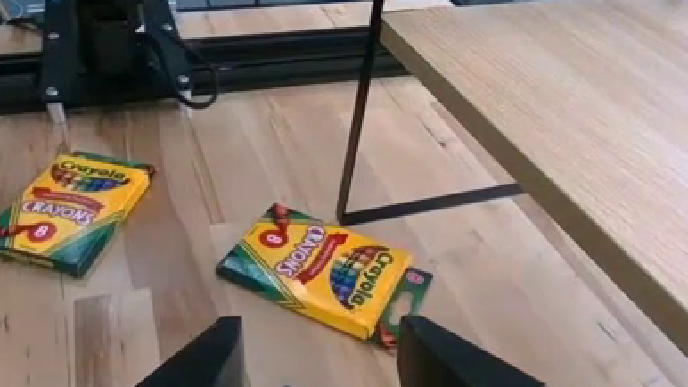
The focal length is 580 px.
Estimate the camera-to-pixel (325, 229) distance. Around 37.3 cm
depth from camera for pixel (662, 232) Around 19.4 cm
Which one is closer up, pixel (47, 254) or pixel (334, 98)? Pixel (47, 254)
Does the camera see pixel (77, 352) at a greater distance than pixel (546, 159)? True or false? True
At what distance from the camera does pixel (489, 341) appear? Around 33.1 cm
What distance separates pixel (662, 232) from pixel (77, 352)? Around 27.3 cm
